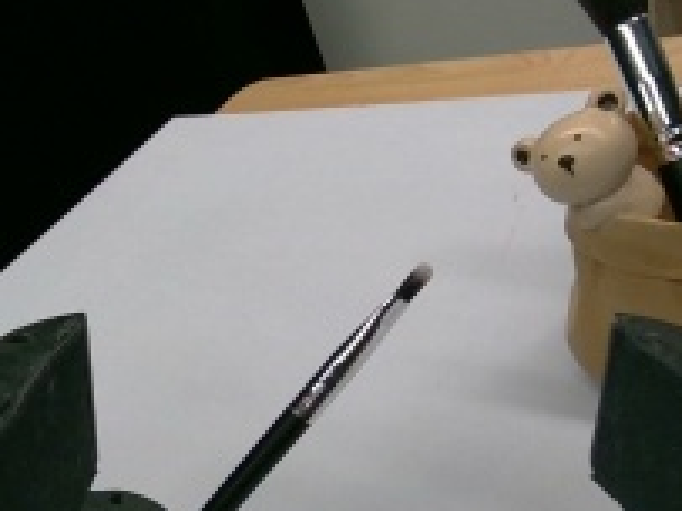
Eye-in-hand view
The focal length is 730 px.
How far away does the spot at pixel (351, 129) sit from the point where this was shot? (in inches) 19.5 inches
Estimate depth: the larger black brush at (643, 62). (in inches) 9.2 inches
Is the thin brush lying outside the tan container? Yes, the thin brush is outside the container.
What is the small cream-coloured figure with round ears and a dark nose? A bear figurine
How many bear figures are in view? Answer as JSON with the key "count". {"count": 1}
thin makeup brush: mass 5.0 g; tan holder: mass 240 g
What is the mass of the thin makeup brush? 5.0 g
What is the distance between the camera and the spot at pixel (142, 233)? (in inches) 19.1 inches
